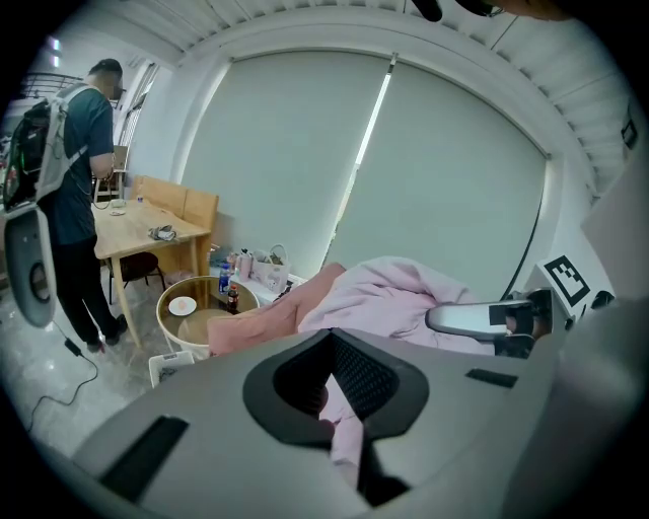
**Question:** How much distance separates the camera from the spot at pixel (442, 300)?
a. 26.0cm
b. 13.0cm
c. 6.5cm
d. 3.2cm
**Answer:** b. 13.0cm

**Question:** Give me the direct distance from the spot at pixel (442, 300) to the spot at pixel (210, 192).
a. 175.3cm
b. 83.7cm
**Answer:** a. 175.3cm

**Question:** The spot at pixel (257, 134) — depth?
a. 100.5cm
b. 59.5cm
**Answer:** a. 100.5cm

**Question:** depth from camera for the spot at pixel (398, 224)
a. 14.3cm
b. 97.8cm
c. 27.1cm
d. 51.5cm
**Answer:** b. 97.8cm

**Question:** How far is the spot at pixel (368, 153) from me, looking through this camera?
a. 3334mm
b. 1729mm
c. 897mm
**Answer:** c. 897mm

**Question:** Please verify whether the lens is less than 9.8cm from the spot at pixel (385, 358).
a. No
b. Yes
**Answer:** b. Yes

